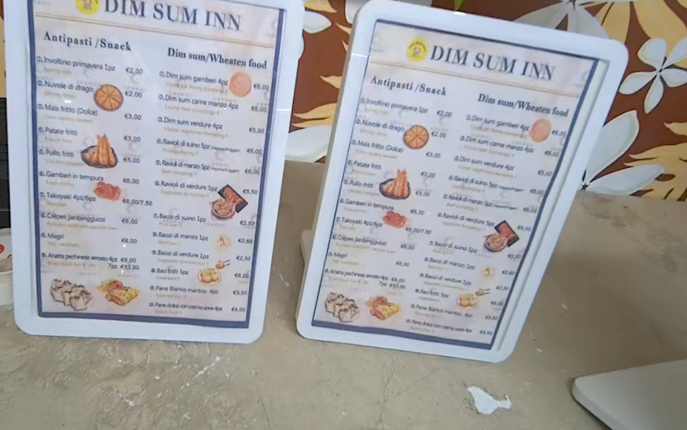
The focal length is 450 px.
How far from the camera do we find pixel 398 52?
0.921 ft

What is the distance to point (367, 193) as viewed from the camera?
30.7cm

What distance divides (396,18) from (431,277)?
0.547ft

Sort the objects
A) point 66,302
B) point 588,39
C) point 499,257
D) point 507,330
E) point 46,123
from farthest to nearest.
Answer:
point 507,330
point 499,257
point 588,39
point 66,302
point 46,123

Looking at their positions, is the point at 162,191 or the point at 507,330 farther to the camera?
the point at 507,330

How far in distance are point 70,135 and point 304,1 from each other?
0.355 meters

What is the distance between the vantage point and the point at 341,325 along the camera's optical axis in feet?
1.112

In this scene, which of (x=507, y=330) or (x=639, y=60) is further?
(x=639, y=60)

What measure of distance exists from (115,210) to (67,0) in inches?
4.53

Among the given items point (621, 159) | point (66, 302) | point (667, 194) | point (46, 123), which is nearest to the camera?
point (46, 123)

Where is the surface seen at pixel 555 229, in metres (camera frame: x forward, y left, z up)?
(0.341, -0.139, -0.009)

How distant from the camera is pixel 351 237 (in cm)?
31.7

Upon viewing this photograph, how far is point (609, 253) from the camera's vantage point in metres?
0.581

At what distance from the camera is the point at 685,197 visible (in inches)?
32.83

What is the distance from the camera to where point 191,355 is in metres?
0.296

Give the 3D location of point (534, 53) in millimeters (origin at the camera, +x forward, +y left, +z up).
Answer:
(298, -110, 91)

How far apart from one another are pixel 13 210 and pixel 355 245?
0.726 ft

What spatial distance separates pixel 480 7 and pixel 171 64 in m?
0.445

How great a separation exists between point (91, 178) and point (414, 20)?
21.2 centimetres

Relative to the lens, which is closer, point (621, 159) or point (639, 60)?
point (639, 60)

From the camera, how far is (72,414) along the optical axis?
0.238 meters

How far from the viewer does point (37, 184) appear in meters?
0.241

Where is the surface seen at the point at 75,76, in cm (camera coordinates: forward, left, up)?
(23.3, 15.3, 7.4)
